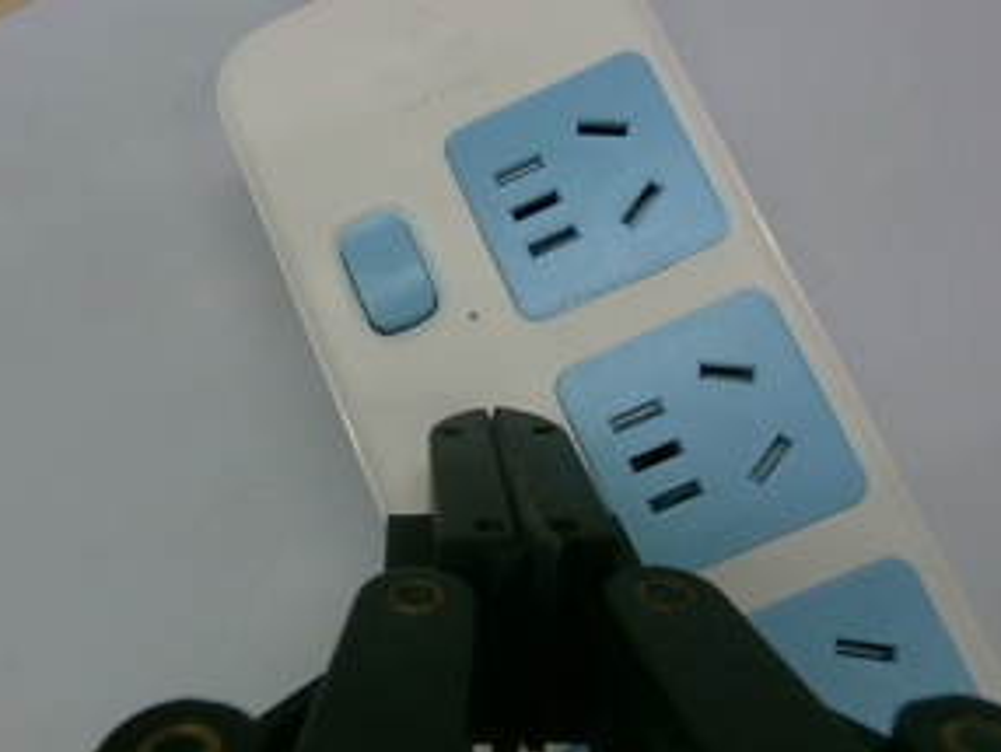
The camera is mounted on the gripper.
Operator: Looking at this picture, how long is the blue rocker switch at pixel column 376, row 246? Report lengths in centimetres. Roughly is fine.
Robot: 2 cm.
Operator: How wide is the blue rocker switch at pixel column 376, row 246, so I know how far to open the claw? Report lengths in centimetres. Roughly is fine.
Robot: 1 cm.
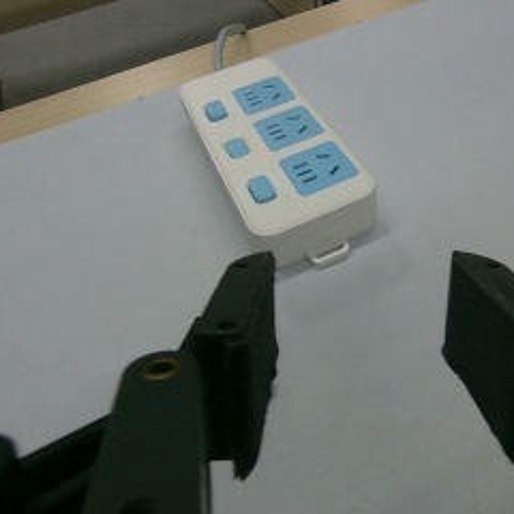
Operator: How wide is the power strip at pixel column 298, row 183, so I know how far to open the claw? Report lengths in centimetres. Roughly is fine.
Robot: 7 cm.
